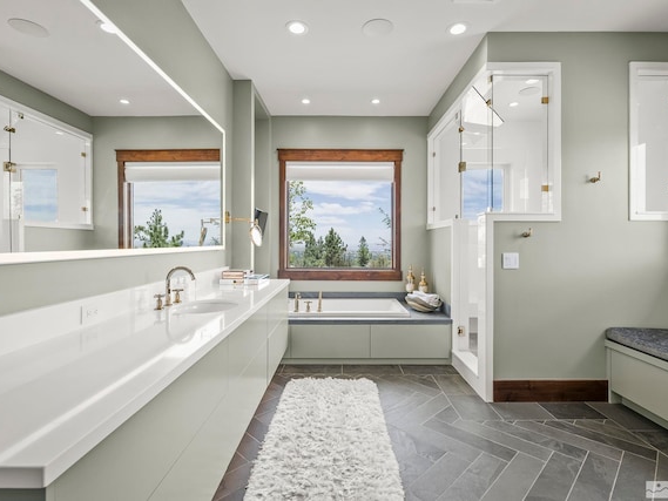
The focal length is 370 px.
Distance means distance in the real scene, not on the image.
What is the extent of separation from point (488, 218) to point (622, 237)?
100cm

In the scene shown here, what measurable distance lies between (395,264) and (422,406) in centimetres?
207

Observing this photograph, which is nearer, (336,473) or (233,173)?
(336,473)

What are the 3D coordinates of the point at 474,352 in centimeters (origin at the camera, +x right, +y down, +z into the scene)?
(134, 97, 347)

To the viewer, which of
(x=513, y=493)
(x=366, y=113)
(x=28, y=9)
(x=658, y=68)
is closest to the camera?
(x=28, y=9)

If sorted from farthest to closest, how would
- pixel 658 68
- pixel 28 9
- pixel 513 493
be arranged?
pixel 658 68, pixel 513 493, pixel 28 9

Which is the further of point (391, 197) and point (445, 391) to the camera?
point (391, 197)

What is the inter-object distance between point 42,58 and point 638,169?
3540 millimetres

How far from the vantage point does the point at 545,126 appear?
2749 mm

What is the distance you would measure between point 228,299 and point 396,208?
2.70 meters

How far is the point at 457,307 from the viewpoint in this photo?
342cm

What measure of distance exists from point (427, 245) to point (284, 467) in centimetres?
312

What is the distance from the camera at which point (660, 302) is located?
267cm

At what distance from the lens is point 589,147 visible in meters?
2.66

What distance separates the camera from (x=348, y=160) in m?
4.43

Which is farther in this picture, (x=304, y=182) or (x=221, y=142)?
(x=304, y=182)

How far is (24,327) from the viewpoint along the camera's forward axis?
49.5 inches

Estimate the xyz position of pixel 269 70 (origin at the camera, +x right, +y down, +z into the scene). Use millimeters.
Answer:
(-572, -1601, 3304)

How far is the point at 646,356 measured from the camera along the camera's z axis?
232 centimetres

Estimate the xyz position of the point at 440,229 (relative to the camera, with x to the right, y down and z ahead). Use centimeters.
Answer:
(114, -23, 390)

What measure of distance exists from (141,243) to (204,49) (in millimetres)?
1674

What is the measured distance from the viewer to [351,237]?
4617mm

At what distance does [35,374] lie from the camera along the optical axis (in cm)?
101
